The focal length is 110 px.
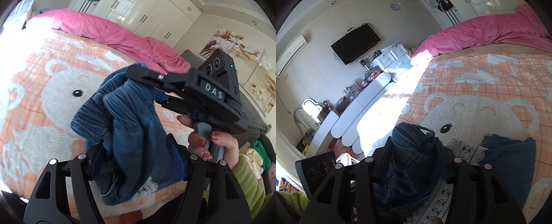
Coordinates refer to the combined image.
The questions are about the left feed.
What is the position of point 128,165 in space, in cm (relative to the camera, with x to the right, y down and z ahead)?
(-1.1, 6.6, 11.3)

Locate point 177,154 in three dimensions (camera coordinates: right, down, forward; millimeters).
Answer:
(34, 39, 82)

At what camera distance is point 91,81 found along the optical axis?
0.30 meters

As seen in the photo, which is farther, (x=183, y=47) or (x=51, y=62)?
(x=183, y=47)

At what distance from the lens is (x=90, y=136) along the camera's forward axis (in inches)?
4.28

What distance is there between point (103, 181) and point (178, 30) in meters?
3.31

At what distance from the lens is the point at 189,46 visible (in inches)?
80.31

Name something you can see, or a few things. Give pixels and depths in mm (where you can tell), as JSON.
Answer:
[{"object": "green sleeve", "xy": [248, 175]}, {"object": "bed", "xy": [43, 106]}, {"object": "pants", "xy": [127, 124], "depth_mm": 109}]

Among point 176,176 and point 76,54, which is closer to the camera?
point 176,176

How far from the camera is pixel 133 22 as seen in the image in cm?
193.2

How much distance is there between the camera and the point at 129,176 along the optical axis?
115 millimetres

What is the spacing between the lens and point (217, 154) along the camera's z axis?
10.4cm

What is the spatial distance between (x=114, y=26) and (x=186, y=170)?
37.59 inches

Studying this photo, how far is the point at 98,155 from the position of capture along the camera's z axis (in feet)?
0.28

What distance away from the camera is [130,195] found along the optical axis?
0.391 ft

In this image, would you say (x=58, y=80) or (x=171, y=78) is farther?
(x=58, y=80)

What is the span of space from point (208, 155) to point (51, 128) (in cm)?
24.7

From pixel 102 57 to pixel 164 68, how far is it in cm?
57.1
